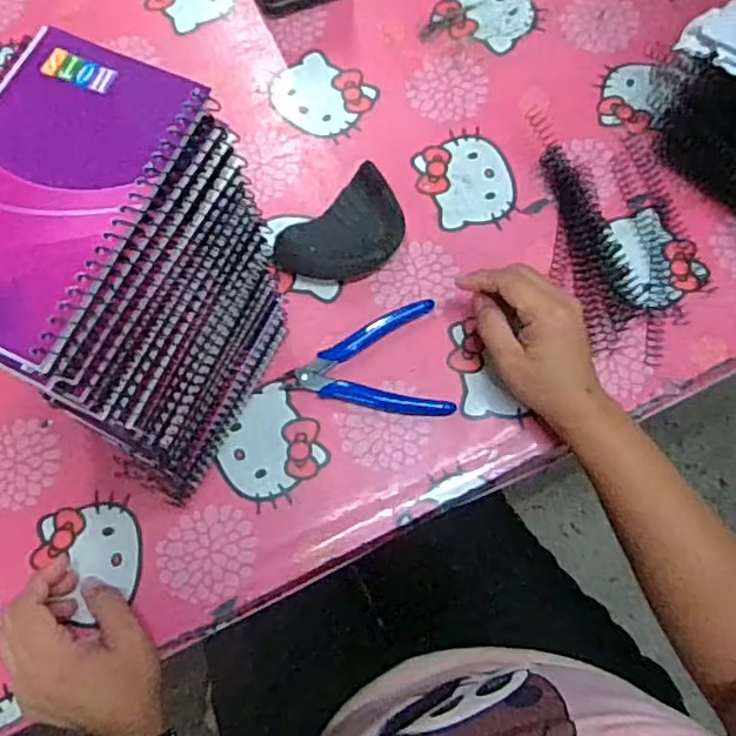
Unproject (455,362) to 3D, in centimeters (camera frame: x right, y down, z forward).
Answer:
(6.5, -0.4, 50.5)

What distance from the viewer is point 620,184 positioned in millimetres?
540

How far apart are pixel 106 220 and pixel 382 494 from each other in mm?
281

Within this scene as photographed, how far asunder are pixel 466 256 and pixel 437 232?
0.099 ft

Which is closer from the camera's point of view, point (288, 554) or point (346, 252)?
point (288, 554)

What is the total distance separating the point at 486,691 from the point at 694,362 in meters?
0.295

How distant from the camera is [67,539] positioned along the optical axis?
471 millimetres

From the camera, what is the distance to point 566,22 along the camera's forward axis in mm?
590

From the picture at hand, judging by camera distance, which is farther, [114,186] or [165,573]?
[165,573]

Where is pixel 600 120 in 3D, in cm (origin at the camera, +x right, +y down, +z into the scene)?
(19.1, -20.3, 56.2)

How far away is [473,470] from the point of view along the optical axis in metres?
0.485

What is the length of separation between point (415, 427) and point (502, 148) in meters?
0.240

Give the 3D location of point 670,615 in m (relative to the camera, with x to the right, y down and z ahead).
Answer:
(0.191, 0.156, 0.432)

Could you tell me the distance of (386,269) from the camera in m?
0.526

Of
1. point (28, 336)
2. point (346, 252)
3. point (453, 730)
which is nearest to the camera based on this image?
point (28, 336)

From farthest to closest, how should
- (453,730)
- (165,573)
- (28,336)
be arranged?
(165,573) → (453,730) → (28,336)

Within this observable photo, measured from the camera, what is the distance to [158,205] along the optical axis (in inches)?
11.00

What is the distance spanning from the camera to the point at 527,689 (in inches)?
12.77

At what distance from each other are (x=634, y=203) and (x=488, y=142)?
0.409ft

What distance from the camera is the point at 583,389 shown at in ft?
1.473

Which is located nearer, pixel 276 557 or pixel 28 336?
pixel 28 336

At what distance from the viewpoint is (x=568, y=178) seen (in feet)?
1.739

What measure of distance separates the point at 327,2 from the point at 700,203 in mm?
357
